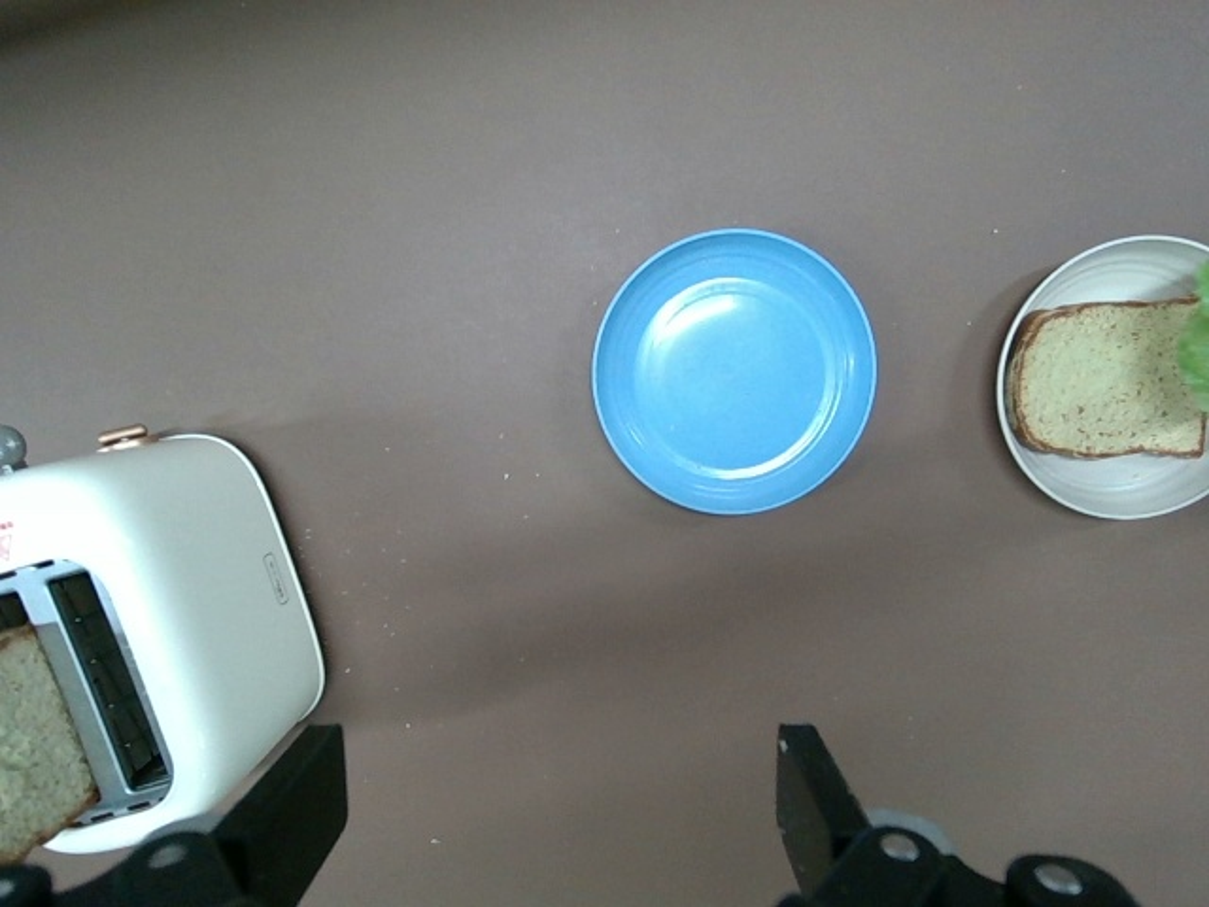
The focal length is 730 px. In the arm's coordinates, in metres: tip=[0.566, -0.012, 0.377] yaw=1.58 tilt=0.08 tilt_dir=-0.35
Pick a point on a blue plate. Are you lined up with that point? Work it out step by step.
Blue plate: at (737, 358)
Going straight down, the gripper lands at: (611, 463)
Offset right in the picture ≈ 0.092 m
Offset up in the picture ≈ 0.075 m
Picture right, in the arm's axes = (cos(yaw), sin(yaw)) = (cos(1.58), sin(1.58)) = (-0.009, 1.000)
Picture up, in the arm's axes = (-sin(yaw), cos(yaw)) = (-1.000, -0.009)
Move = offset right * picture right + offset up * picture up = 0.092 * (-0.009, 1.000) + 0.075 * (-1.000, -0.009) = (-0.076, 0.091) m
Goal = tip + move = (0.566, -0.012) + (-0.076, 0.091) = (0.490, 0.079) m
Length of the move = sqrt((-0.076)^2 + 0.091^2) = 0.119 m
Lined up (within 0.02 m)? 0.119 >= 0.02, so no
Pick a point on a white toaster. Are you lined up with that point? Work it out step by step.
White toaster: at (148, 567)
Going straight down, the gripper lands at: (611, 463)
Offset right in the picture ≈ -0.250 m
Offset up in the picture ≈ -0.029 m
Picture right, in the arm's axes = (cos(yaw), sin(yaw)) = (cos(1.58), sin(1.58)) = (-0.009, 1.000)
Picture up, in the arm's axes = (-sin(yaw), cos(yaw)) = (-1.000, -0.009)
Move = offset right * picture right + offset up * picture up = -0.250 * (-0.009, 1.000) + (-0.029) * (-1.000, -0.009) = (0.031, -0.250) m
Goal = tip + move = (0.566, -0.012) + (0.031, -0.250) = (0.597, -0.262) m
Length of the move = sqrt(0.031^2 + (-0.250)^2) = 0.252 m
Lined up (within 0.02 m)? 0.252 >= 0.02, so no
